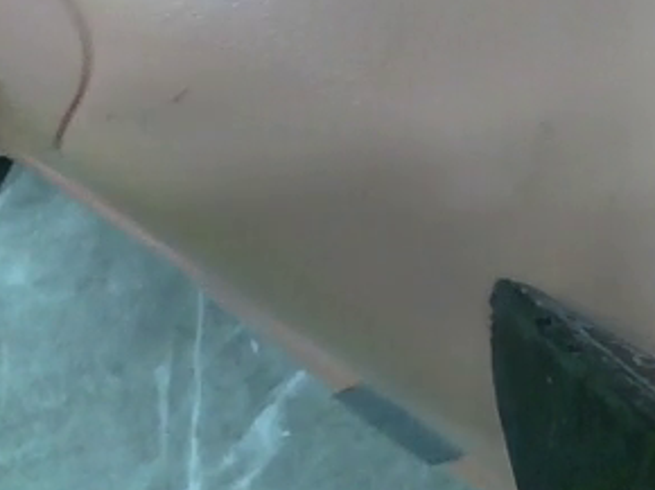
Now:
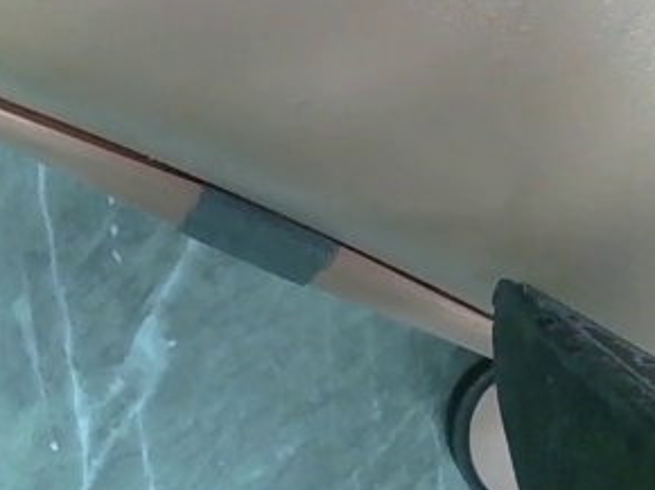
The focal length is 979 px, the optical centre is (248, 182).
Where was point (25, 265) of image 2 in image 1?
[173, 337]
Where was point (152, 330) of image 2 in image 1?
[271, 418]
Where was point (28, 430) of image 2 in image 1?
[144, 480]
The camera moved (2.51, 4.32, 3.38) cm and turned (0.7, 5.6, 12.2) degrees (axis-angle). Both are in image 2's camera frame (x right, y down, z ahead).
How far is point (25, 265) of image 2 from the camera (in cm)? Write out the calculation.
Match in image 1: (173, 337)
Lens distortion: small
With the camera's turn undone = (173, 337) rotated by (-0.7, -5.6, -12.2) degrees = (113, 374)
Disparity in y = 374 - 265 = 109 px
Pixels from centre = 374 - 182 = 192 px
Depth = (focal length · move down - pixels from centre · move ahead) / disparity = (979 · 4.32 - 192 · 3.38) / 109 = (4229.28 - 648.96) / 109 = 3580.32 / 109 = 32.8 cm
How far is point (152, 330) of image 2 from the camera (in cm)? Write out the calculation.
Match in image 1: (271, 418)
Lens distortion: small
With the camera's turn undone = (271, 418) rotated by (-0.7, -5.6, -12.2) degrees = (227, 431)
Disparity in y = 431 - 330 = 101 px
Pixels from centre = 431 - 182 = 249 px
Depth = (focal length · move down - pixels from centre · move ahead) / disparity = (979 · 4.32 - 249 · 3.38) / 101 = (4229.28 - 841.62) / 101 = 3387.66 / 101 = 33.5 cm
